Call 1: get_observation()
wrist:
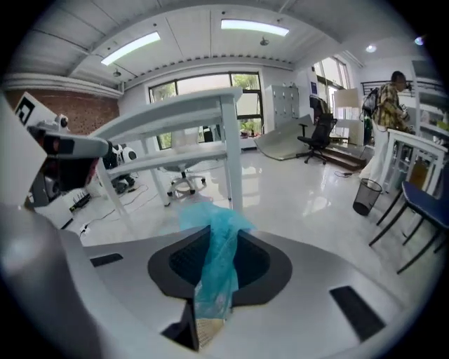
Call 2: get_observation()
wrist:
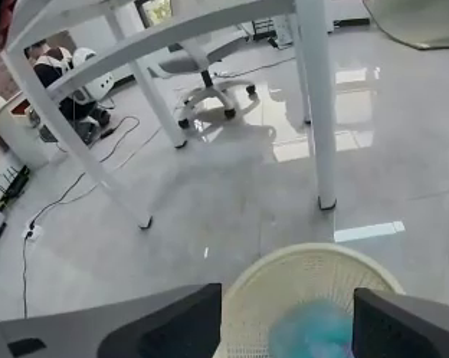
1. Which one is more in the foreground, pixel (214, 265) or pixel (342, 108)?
pixel (214, 265)
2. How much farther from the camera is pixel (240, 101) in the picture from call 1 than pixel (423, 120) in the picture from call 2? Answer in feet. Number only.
7.2
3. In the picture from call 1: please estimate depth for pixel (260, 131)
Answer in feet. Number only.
11.0
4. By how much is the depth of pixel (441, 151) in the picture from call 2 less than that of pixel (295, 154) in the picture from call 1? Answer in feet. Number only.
4.9
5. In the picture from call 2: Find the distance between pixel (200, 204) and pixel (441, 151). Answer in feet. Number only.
3.3
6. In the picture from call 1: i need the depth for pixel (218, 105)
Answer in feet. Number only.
1.0
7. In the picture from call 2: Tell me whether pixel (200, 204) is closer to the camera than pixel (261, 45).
yes
